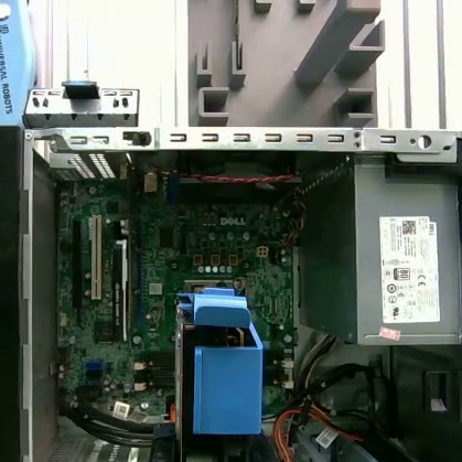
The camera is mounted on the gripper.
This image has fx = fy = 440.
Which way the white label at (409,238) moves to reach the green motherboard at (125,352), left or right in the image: left.
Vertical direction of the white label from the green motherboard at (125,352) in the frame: up
